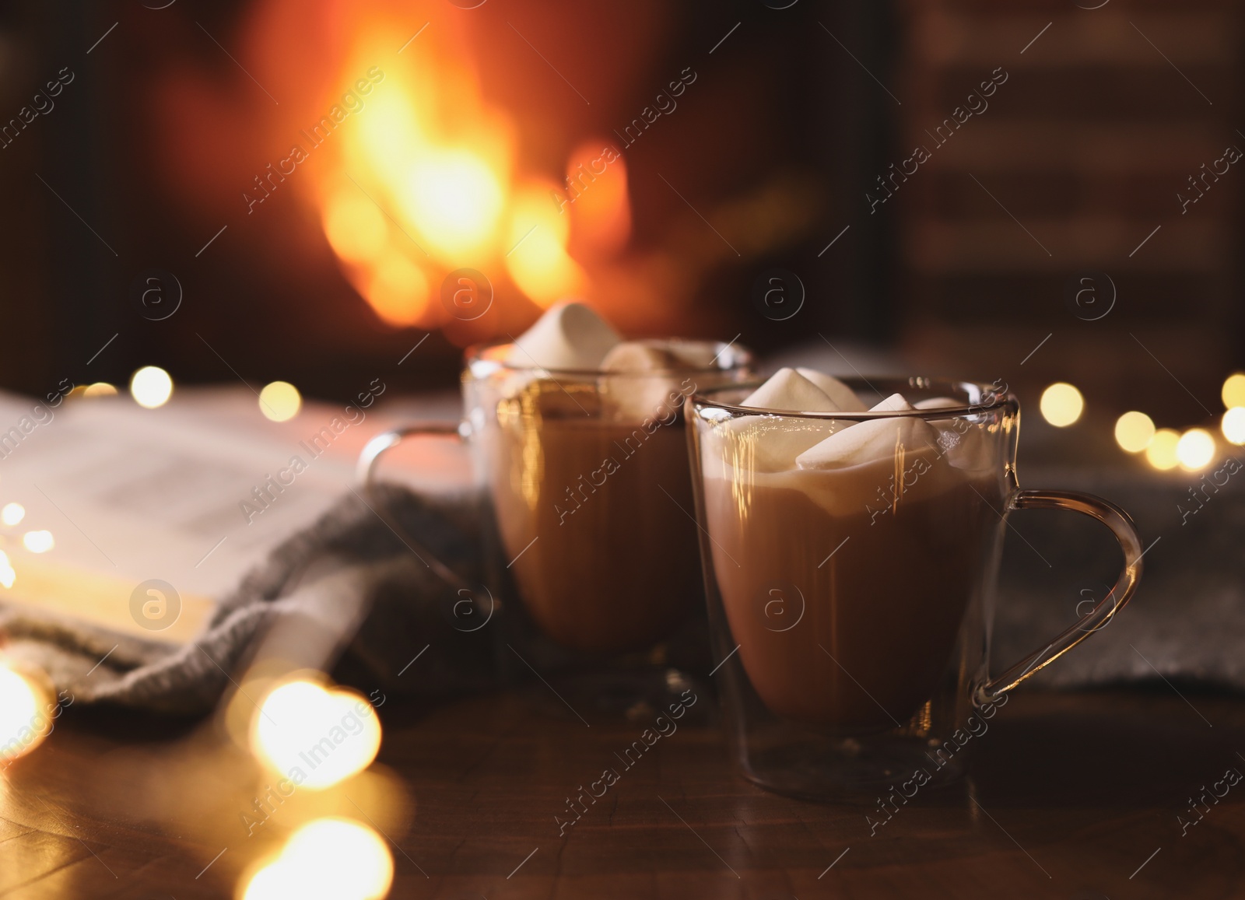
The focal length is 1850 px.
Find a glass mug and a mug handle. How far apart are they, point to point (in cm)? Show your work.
Glass mug: pixel (865, 580), depth ~ 44.6 cm
Mug handle: pixel (1099, 610), depth ~ 44.8 cm
Offset across the image ~ 5.7 cm
Depth offset = 44.8 - 44.6 = 0.2 cm
Distance = sqrt(offset across the image**2 + depth offset**2) = sqrt(5.7**2 + 0.2**2) = 5.7 cm
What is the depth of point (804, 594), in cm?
45.0
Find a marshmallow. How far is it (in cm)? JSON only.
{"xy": [871, 439], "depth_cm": 43.6}
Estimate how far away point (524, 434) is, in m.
0.512
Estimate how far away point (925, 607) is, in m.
0.452
